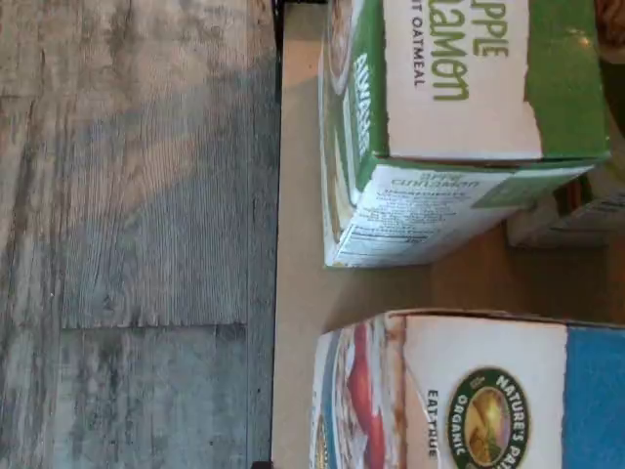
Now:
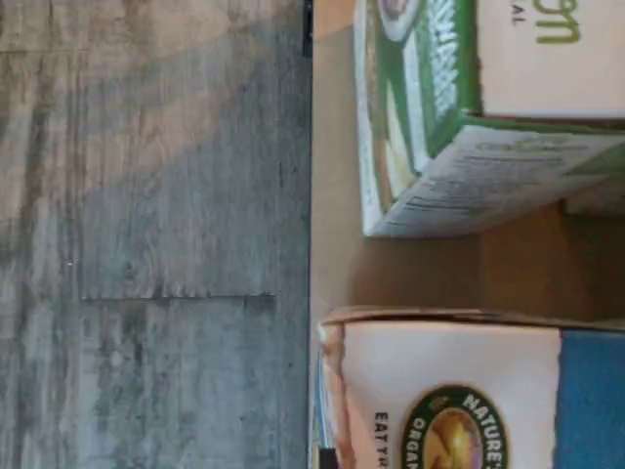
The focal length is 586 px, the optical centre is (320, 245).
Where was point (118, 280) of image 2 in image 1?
[97, 311]
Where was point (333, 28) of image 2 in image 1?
[299, 79]
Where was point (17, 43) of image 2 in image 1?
[10, 88]
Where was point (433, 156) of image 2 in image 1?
[361, 191]
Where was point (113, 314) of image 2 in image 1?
[91, 342]
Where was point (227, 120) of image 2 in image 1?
[204, 161]
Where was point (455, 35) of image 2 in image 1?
[369, 94]
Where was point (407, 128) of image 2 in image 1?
[345, 167]
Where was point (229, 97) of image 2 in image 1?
[207, 139]
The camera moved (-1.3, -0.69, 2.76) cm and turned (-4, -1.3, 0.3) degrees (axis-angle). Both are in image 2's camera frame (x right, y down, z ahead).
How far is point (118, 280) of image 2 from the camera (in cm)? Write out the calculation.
Match in image 1: (97, 311)
Lens distortion: small
Without the rotation = (97, 311) rotated by (4, 1.3, -0.3) degrees = (113, 271)
Disparity in y = 271 - 280 = -9 px, too small to triangulate
Depth by eye ≈ 40.2 cm
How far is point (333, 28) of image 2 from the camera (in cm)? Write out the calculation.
Match in image 1: (299, 79)
Lens distortion: small
Without the rotation = (299, 79) rotated by (4, 1.3, -0.3) degrees = (311, 34)
Disparity in x = 311 - 333 = -22 px
Pixels from centre = 311 - 320 = -9 px
Depth = (focal length * move right - pixels from centre * move ahead) / disparity = (586 * (-1.3) - (-9) * 2.76) / (-22) = (-761.8 - (-24.84)) / (-22) = -736.96 / (-22) = 33.5 cm
